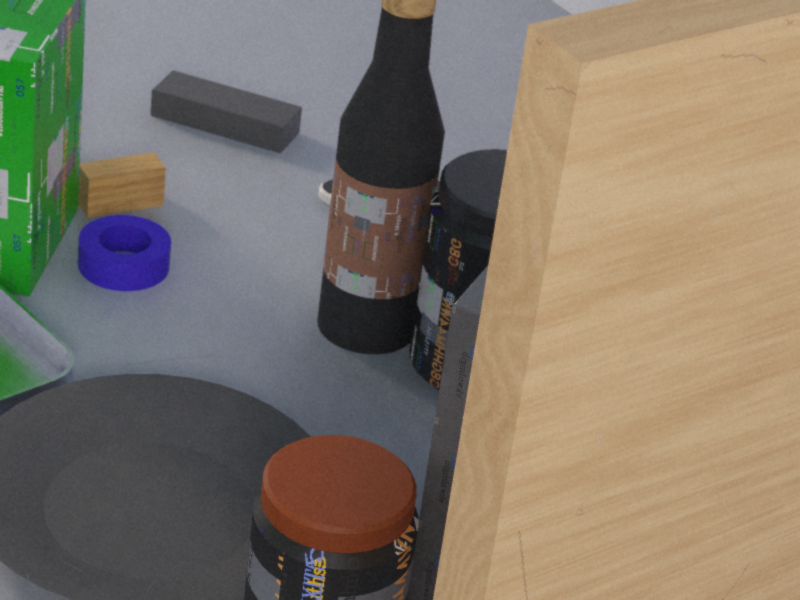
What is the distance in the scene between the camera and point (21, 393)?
1172mm

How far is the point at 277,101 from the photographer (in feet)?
4.824

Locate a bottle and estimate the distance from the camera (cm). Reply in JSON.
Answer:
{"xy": [383, 189], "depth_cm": 121.0}

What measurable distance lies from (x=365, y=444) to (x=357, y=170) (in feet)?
0.836

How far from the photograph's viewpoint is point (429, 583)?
1040 millimetres

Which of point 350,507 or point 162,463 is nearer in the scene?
point 350,507

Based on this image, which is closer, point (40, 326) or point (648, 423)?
point (648, 423)

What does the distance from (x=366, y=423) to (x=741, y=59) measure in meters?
0.726

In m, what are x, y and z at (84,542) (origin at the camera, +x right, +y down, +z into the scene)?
(-0.161, 0.124, 1.102)

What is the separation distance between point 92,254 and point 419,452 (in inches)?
9.58

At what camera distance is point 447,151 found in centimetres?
148.3

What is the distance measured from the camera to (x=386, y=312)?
125.9cm

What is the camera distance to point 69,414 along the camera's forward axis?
1.172 m

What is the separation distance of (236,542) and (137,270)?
0.785ft

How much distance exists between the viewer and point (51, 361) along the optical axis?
1.227 metres

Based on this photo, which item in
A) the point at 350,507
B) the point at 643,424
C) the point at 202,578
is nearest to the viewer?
the point at 643,424

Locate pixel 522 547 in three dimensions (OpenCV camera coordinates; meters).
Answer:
(0.032, 0.065, 0.565)

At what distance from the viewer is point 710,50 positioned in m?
0.502
